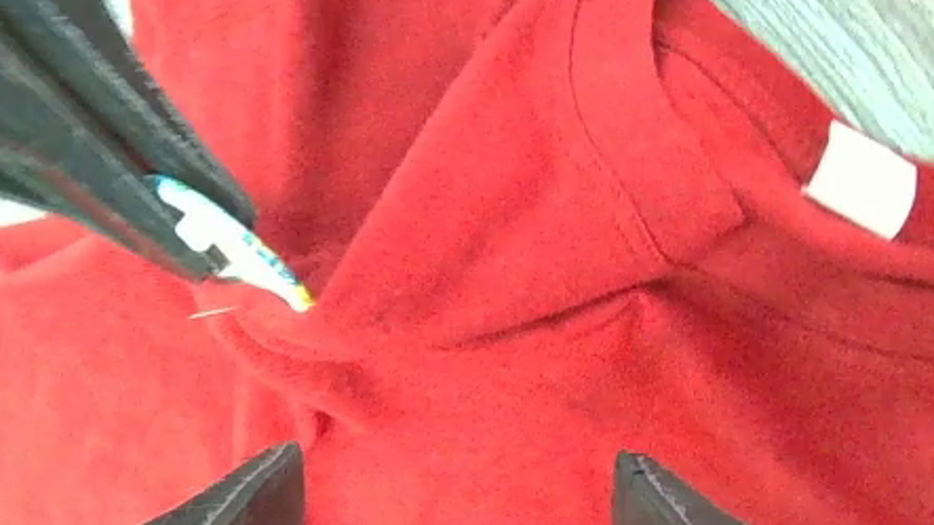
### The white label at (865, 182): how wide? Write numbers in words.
Three centimetres

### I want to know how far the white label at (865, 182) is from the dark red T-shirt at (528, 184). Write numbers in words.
Nine centimetres

